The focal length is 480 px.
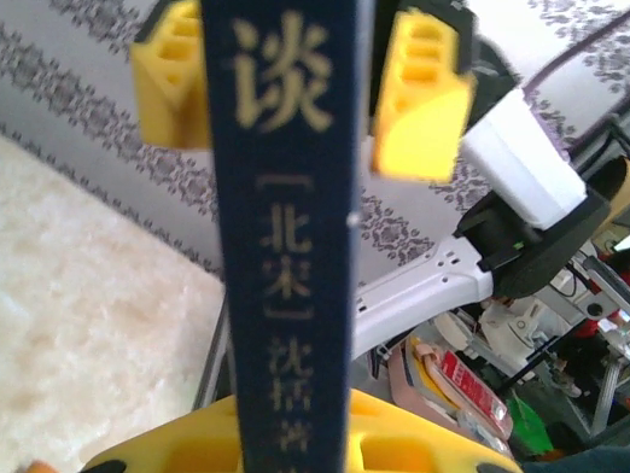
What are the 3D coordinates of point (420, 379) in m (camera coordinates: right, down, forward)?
(0.186, 0.253, 0.846)

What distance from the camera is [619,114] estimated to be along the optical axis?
0.702 metres

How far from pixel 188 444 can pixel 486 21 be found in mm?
709

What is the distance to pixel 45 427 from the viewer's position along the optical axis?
1.309 feet

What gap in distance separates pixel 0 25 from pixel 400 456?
2.654ft

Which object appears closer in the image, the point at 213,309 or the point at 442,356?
the point at 213,309

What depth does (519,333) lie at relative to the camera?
134.3cm

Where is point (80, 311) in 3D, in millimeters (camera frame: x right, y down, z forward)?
(-261, 84, 515)

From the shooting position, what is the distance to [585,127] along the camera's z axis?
2.369 feet

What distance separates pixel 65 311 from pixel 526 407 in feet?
11.439

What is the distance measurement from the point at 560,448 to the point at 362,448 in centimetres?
374.1

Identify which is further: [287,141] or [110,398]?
[110,398]

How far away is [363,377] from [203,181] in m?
0.422

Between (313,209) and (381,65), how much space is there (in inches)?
6.35

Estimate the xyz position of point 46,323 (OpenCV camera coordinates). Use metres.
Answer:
(-0.277, 0.090, 0.475)

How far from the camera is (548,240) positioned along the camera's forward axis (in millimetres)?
443

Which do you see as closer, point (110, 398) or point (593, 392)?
point (110, 398)

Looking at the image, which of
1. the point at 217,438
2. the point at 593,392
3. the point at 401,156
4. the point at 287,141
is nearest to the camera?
the point at 287,141

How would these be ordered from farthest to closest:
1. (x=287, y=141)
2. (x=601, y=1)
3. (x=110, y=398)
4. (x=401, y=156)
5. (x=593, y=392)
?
(x=593, y=392) → (x=601, y=1) → (x=110, y=398) → (x=401, y=156) → (x=287, y=141)

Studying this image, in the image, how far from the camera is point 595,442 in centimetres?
307.0

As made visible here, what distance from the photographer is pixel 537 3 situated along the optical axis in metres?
0.638

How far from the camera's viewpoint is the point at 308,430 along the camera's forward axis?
53 mm

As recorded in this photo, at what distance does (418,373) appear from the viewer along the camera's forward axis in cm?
85.4
